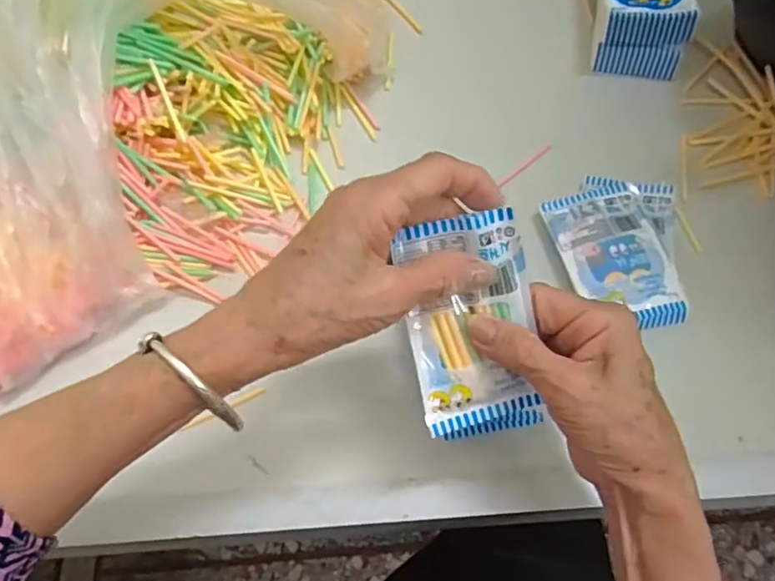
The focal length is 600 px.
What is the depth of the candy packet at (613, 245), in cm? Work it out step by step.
Opposite edges: (641, 184), (641, 329)
Actual span ~ 10.0 cm
Span in pixels = 329 - 184 = 145 px
Distance from the camera = focal length * actual span / span in pixels = 600 * 10.0 / 145 = 41.4 cm
